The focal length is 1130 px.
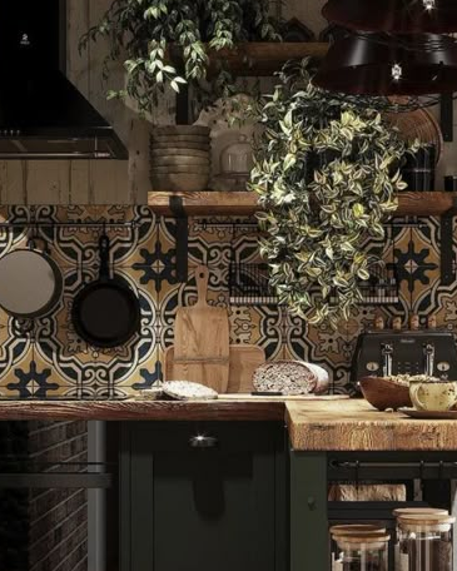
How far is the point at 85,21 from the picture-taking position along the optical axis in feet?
14.2

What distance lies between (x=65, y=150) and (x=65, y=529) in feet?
4.51

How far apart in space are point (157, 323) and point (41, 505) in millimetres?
938

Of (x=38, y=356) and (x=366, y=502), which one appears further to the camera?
(x=38, y=356)

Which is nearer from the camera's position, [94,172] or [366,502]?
[366,502]

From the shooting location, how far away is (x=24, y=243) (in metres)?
4.27

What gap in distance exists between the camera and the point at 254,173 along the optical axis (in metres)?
3.84

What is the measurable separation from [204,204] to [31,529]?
1.24 meters

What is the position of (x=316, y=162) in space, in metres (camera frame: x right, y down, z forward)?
(0.30, -0.42, 3.87)

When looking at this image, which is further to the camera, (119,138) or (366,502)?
(119,138)

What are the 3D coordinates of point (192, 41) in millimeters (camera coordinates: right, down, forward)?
(-123, -832, 3882)

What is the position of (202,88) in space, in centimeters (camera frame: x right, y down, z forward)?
(-10, -73, 419)

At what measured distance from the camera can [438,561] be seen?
90.1 inches

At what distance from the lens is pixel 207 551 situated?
3536 mm

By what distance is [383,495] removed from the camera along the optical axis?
325 cm

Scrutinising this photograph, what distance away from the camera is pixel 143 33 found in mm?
4021

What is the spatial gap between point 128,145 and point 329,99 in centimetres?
84

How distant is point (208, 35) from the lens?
13.0 feet

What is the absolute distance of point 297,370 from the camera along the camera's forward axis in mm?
3946

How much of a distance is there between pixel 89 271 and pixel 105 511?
1.06 meters

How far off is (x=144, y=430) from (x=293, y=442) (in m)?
1.39
